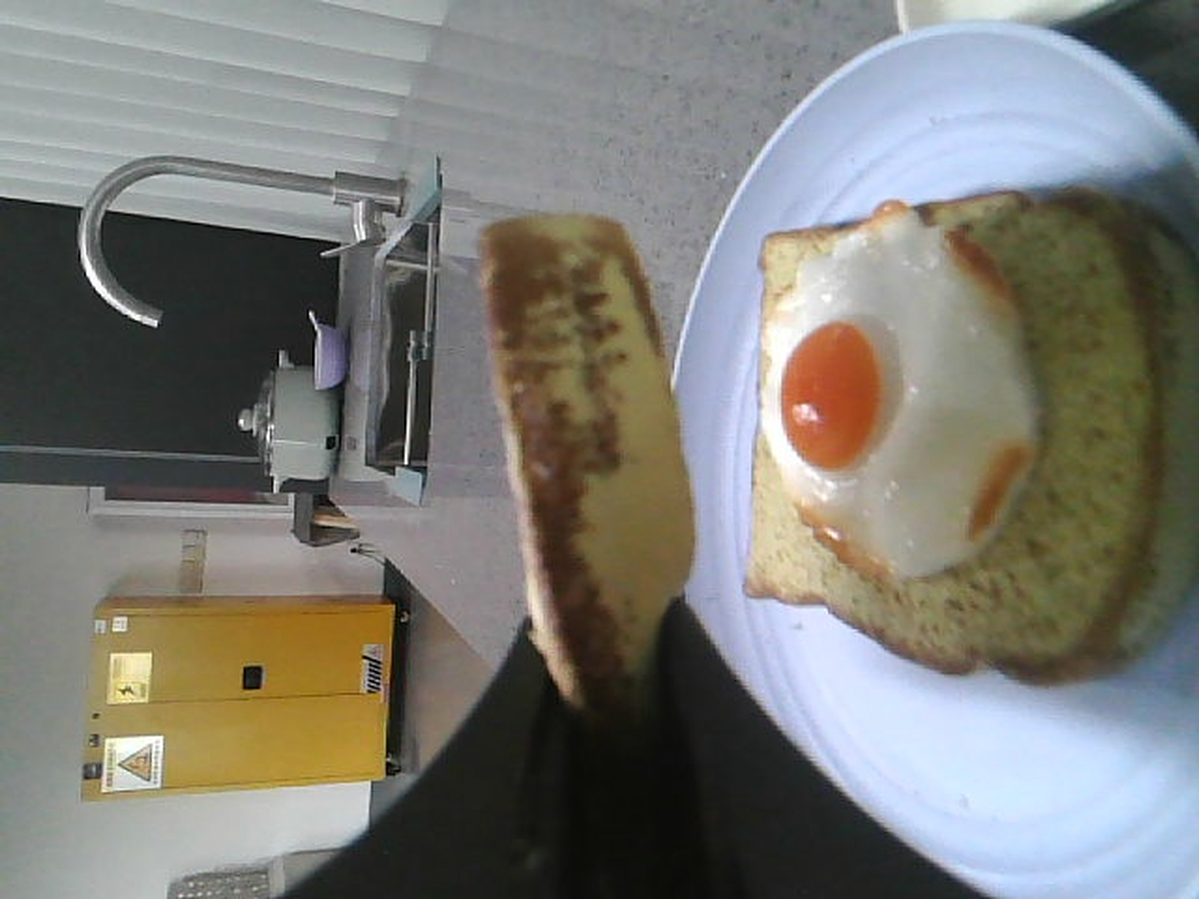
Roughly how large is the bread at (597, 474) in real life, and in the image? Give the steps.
Real size ≈ 5.5 cm
Edges: (558, 216), (634, 714)
Apparent size = √((634 - 558)² + (714 - 216)²) = 504 px
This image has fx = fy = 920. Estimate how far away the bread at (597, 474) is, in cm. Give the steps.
Distance = focal length × real size / apparent size = 920 × 5.5 / 504 = 10.0 cm
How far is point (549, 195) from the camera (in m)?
0.614
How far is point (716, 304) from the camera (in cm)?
32.0
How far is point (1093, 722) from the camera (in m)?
0.196
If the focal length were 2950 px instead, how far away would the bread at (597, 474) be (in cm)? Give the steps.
Distance = focal length × real size / apparent size = 2950 × 5.5 / 504 = 32.2 cm
